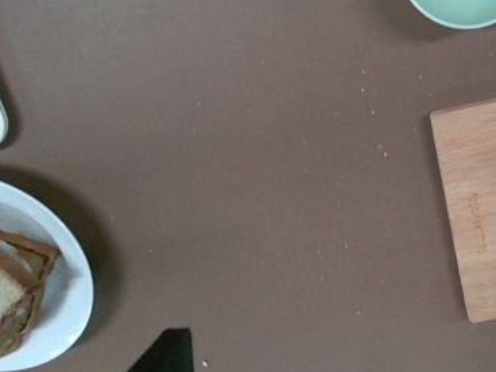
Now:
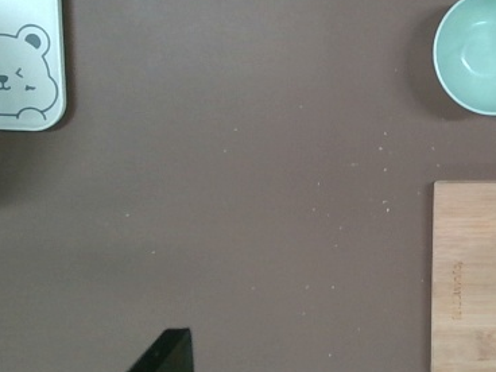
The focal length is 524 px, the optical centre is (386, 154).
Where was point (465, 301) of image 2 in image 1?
[488, 232]
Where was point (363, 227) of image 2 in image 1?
[362, 178]
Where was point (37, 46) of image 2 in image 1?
out of view
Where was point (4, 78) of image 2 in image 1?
out of view
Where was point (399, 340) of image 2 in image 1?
[427, 284]
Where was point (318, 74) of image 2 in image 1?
[274, 21]
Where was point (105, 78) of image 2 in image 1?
[41, 78]
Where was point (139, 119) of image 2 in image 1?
[92, 115]
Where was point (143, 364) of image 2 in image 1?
on the gripper
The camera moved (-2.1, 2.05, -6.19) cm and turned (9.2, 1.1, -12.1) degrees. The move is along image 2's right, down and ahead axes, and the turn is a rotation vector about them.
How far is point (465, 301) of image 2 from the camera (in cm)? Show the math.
In image 1: (488, 232)
Lens distortion: small
With the camera's turn undone = (488, 232) rotated by (-9.2, -1.1, 12.1) degrees = (453, 340)
Parallax in y = 340 - 301 = 39 px
Pixels from centre = 340 - 154 = 186 px
Depth = (focal length · move down - pixels from centre · move ahead) / parallax = (524 · 2.05 - 186 · (-6.19)) / 39 = (1074.2 - (-1151.34)) / 39 = 2225.54 / 39 = 57.1 cm
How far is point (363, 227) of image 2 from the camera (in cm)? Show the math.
In image 1: (362, 178)
Lens distortion: small
With the camera's turn undone = (362, 178) rotated by (-9.2, -1.1, 12.1) degrees = (338, 256)
Parallax in y = 256 - 227 = 29 px
Pixels from centre = 256 - 154 = 102 px
Depth = (focal length · move down - pixels from centre · move ahead) / parallax = (524 · 2.05 - 102 · (-6.19)) / 29 = (1074.2 - (-631.38)) / 29 = 1705.58 / 29 = 58.8 cm
